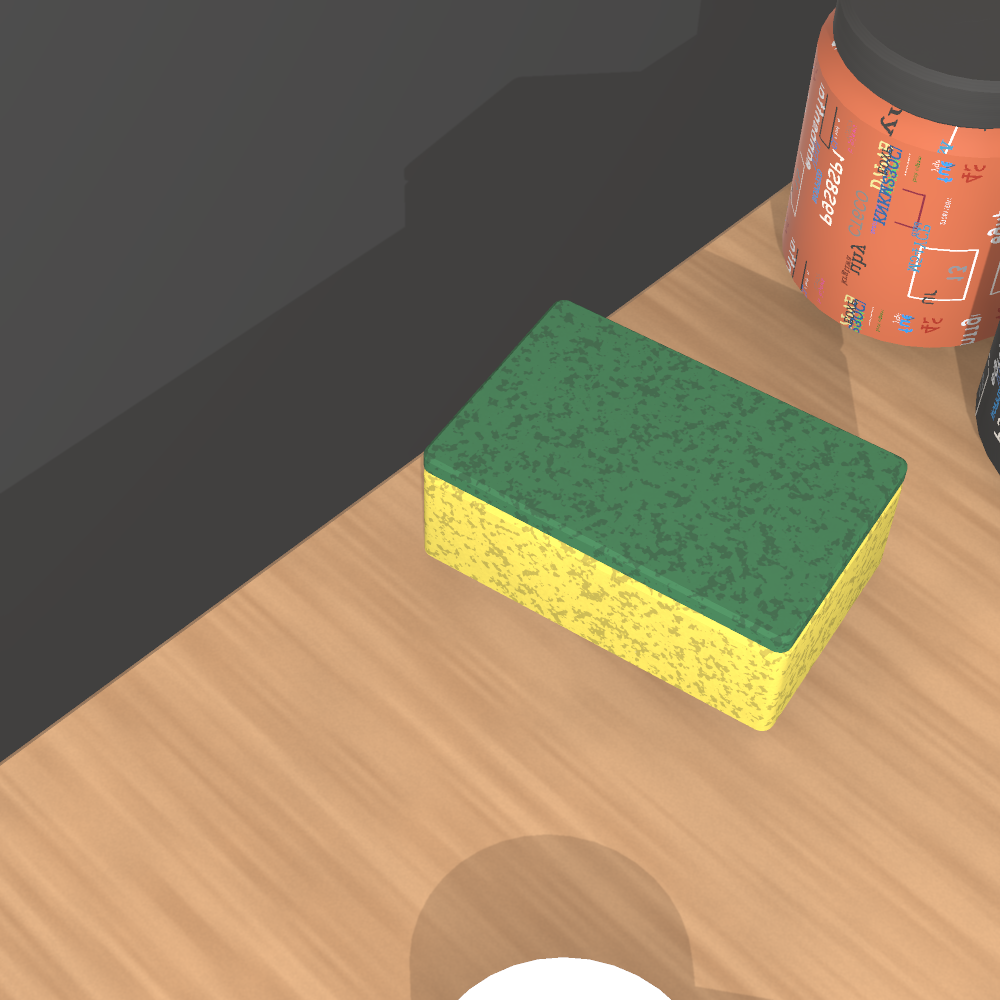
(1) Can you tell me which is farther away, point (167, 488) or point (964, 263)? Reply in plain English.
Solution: It would be point (167, 488).
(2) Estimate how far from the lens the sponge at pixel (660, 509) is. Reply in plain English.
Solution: Depth: 46.7cm.
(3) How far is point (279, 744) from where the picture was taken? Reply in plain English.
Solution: Approximately 47.1cm.
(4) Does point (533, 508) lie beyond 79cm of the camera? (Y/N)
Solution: N
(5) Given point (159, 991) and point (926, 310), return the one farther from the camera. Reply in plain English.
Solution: It would be point (926, 310).
